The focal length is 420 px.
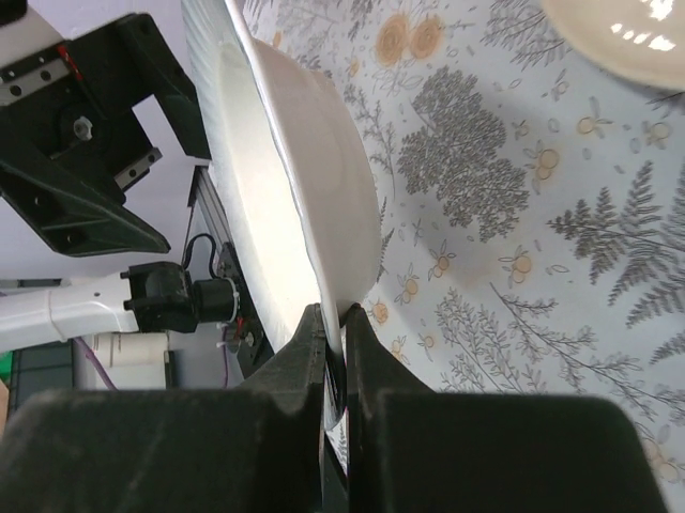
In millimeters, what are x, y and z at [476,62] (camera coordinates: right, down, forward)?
(86, -127, 267)

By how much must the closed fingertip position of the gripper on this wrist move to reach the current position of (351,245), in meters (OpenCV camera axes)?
(0.004, -0.024, -0.015)

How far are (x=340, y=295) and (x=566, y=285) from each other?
0.499 ft

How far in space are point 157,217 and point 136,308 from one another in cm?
37.1

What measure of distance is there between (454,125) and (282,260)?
15.5 centimetres

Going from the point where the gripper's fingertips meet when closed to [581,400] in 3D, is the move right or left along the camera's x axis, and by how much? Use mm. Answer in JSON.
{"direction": "right", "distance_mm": 21}

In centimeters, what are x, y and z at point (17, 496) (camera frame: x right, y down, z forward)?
(-2.3, 1.7, 3.0)

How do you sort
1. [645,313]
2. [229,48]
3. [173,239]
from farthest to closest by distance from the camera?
[173,239], [645,313], [229,48]

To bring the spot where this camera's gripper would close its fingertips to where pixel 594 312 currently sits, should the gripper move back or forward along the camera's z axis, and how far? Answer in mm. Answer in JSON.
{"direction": "forward", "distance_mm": 60}

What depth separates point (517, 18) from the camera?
0.798 feet

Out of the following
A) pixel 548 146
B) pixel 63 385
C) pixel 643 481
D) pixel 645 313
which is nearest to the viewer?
pixel 643 481

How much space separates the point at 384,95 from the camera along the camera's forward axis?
1.124 ft

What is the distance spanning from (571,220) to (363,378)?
184 mm

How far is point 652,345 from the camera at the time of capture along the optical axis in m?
0.188

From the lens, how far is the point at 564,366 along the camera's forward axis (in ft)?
0.727

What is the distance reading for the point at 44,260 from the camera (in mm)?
772

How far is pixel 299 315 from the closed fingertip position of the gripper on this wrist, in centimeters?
5.3

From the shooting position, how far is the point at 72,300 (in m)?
0.488

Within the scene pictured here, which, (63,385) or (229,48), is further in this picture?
(63,385)

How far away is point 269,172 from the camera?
0.216 meters

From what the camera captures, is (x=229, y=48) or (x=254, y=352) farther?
(x=254, y=352)

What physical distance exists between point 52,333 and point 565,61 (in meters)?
0.561

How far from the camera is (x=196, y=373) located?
824 mm

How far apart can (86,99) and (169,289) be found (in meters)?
0.298

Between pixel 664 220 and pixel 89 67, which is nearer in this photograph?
pixel 664 220

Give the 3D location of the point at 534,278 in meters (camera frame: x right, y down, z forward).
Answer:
(0.108, 0.010, 0.236)

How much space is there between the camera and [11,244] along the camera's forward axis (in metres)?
0.725
